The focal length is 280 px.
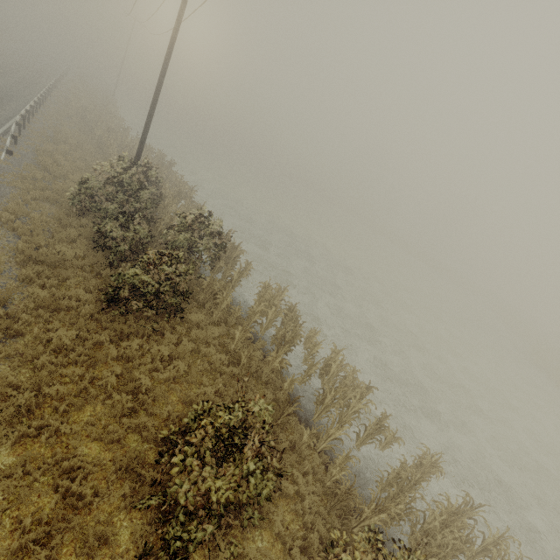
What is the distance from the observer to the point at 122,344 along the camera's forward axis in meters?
8.64

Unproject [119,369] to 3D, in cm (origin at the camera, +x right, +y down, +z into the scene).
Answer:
(-457, 255, 796)

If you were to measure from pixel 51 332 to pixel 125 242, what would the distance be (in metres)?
5.49

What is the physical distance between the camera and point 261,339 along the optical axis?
40.2 feet

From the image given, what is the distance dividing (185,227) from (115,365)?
6756 mm

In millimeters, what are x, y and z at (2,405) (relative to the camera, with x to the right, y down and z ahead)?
(-5817, 2629, 5863)

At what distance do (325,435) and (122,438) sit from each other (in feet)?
19.4

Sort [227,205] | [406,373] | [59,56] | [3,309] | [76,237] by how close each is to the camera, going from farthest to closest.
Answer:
[59,56] > [227,205] > [406,373] > [76,237] > [3,309]

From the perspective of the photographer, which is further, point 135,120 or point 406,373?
point 135,120

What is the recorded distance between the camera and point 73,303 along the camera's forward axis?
30.2 ft

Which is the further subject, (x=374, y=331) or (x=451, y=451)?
(x=374, y=331)

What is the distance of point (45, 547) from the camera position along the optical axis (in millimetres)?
4988

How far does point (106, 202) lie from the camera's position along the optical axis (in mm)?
12836

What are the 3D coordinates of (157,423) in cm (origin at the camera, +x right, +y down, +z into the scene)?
(-332, 392, 762)

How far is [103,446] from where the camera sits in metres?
6.57

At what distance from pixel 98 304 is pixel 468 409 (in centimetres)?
2017

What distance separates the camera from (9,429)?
573cm

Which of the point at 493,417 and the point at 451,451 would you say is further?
the point at 493,417

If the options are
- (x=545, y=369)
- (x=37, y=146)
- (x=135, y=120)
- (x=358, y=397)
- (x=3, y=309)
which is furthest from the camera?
(x=135, y=120)

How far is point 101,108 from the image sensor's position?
1232 inches
